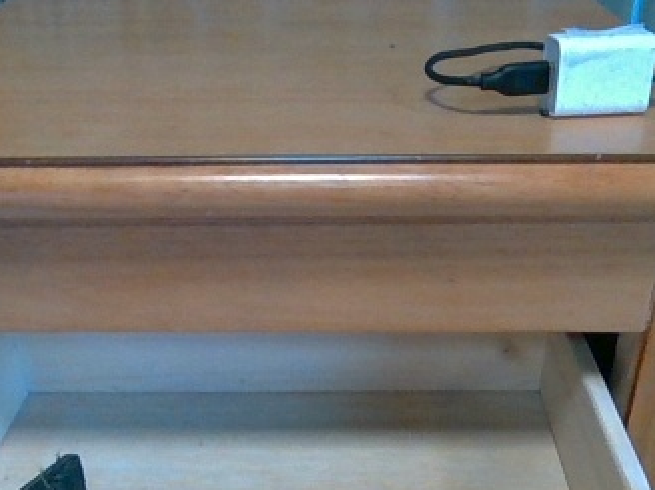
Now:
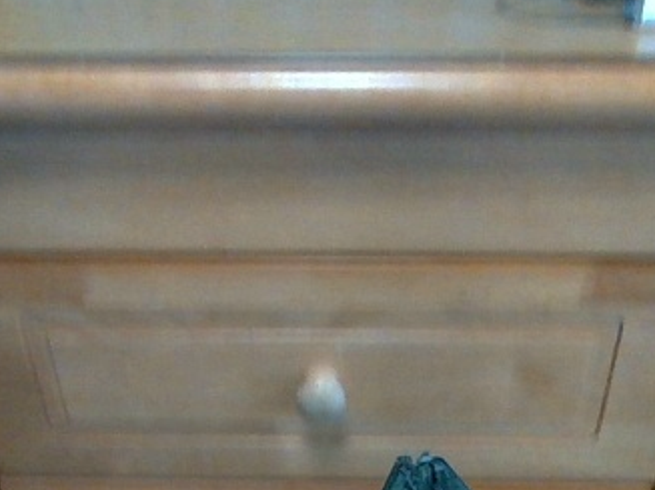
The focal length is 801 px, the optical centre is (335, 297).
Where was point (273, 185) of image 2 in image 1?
[213, 271]
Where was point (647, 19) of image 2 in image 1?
[560, 111]
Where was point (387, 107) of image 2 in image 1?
[313, 203]
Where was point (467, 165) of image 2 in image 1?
[393, 252]
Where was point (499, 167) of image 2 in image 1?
[423, 253]
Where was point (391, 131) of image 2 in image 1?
[320, 222]
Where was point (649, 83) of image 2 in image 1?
[556, 180]
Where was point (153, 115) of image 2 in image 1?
[96, 212]
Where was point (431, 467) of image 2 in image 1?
on the gripper
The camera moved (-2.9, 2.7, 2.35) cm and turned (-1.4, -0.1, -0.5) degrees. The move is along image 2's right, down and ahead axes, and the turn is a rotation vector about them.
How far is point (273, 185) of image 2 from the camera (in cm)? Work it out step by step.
Match in image 1: (213, 271)
Lens distortion: small
Corrected for the turn = (213, 271) rotated by (1.4, 0.1, 0.5) degrees = (215, 250)
Parallax in y = 250 - 185 = 65 px
Pixels from centre = 250 - 297 = -47 px
Depth = (focal length * move down - pixels from centre * move ahead) / parallax = (801 * 2.7 - (-47) * 2.35) / 65 = (2162.7 - (-110.45)) / 65 = 2273.15 / 65 = 35.0 cm
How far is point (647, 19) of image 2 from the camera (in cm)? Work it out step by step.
Match in image 1: (560, 111)
Lens distortion: small
Corrected for the turn = (560, 111) rotated by (1.4, 0.1, 0.5) degrees = (565, 92)
Parallax in x = 565 - 647 = -82 px
Pixels from centre = 565 - 335 = 230 px
Depth = (focal length * move right - pixels from centre * move ahead) / parallax = (801 * (-2.9) - 230 * 2.35) / (-82) = (-2322.9 - 540.5) / (-82) = -2863.4 / (-82) = 34.9 cm
